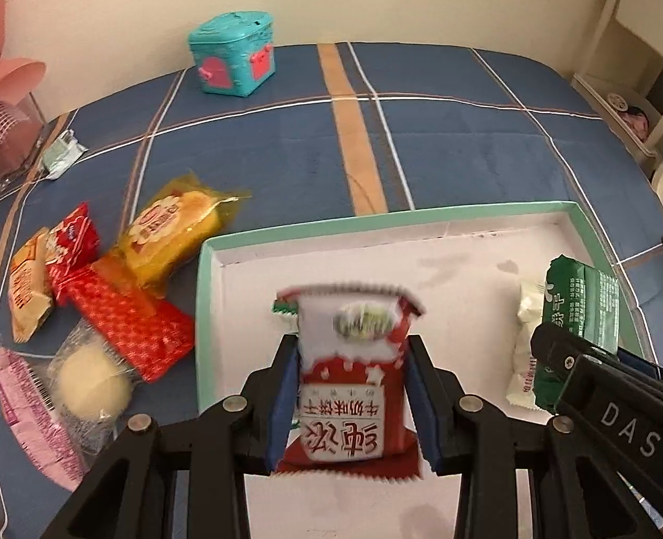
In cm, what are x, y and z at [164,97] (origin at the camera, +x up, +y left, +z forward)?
(21.4, 21.5, 32.2)

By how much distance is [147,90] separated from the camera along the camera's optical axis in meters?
0.339

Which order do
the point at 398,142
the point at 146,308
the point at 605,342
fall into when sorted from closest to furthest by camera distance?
the point at 605,342
the point at 146,308
the point at 398,142

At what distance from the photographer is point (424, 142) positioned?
0.269 m

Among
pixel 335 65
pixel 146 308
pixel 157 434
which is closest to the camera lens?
pixel 157 434

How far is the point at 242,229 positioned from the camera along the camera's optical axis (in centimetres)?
22.8

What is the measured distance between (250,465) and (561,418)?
0.080m

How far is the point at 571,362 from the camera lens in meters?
0.098

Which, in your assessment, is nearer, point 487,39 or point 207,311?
point 207,311

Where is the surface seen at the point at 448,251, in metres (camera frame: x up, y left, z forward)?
(0.012, -0.083, 0.217)

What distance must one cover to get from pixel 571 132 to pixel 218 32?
432 mm

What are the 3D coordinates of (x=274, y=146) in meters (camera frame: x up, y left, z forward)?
(0.109, 0.052, 0.266)

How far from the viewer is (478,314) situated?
0.196 metres

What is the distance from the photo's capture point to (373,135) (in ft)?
0.892

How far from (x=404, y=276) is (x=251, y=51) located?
274mm

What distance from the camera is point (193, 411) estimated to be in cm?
17.1

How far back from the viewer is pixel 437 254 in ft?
0.709

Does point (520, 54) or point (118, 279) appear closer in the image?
point (118, 279)

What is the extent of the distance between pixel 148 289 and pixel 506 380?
23.7cm

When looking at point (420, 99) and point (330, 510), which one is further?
point (420, 99)

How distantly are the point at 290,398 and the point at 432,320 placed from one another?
0.129 m

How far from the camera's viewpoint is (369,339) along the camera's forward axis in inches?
3.95

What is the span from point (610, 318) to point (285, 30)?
47.1 cm
